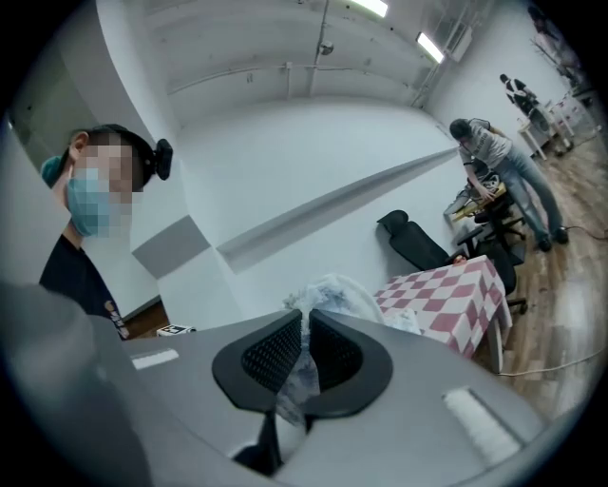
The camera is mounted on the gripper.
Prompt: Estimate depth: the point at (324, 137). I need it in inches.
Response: Roughly 45.6 in.

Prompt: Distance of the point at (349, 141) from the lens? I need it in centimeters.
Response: Looks like 119.7 cm.

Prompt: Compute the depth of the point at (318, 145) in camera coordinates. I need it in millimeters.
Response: Depth: 1099 mm.

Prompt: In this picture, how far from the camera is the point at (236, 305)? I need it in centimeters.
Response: Depth: 60.3 cm.

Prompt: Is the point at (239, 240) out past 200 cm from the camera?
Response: no

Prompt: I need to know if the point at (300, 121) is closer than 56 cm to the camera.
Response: no

